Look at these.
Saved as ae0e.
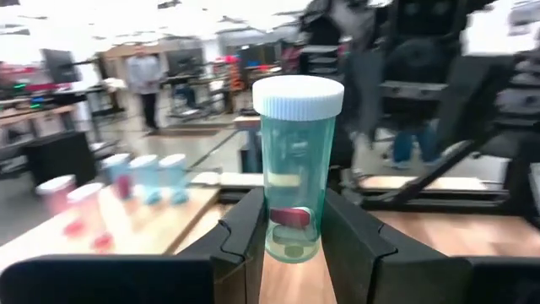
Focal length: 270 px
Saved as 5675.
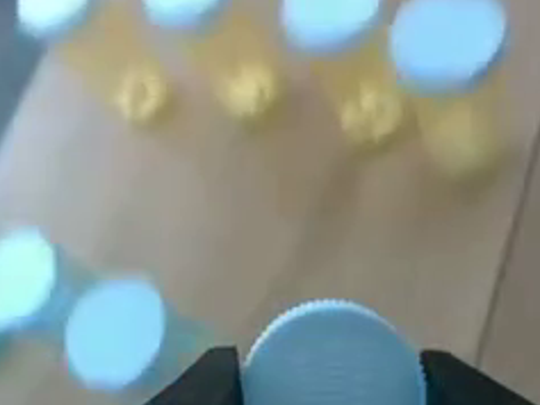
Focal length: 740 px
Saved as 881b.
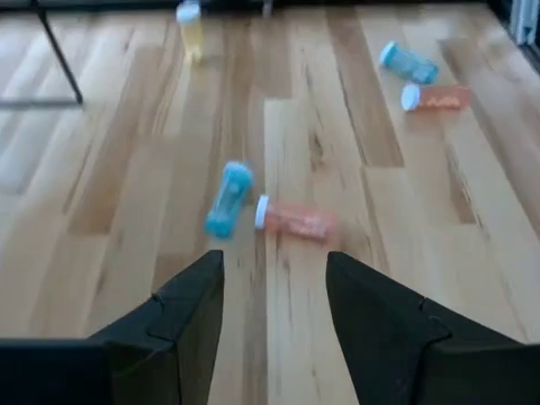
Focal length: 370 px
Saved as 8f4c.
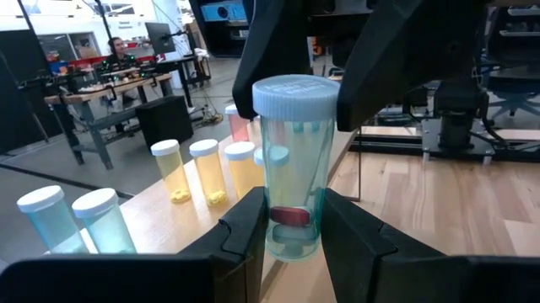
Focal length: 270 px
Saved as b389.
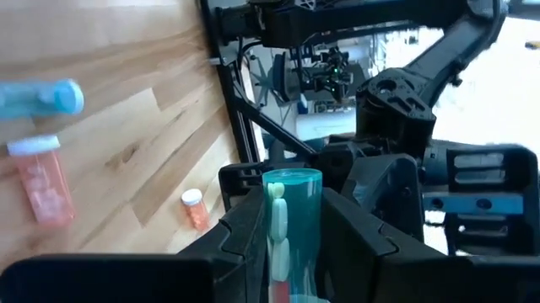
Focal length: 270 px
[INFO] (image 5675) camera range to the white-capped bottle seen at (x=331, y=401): 0.10 meters.
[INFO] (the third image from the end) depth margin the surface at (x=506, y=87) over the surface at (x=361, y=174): 0.08 meters.
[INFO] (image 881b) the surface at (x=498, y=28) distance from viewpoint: 0.49 meters.
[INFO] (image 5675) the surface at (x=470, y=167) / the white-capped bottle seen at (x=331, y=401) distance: 0.14 meters.
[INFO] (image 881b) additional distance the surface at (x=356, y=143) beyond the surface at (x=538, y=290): 0.09 meters.
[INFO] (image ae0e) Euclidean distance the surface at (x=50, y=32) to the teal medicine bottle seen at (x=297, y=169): 5.37 meters.
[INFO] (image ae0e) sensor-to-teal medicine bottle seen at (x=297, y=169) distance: 0.08 meters.
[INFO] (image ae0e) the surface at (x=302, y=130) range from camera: 0.08 meters.
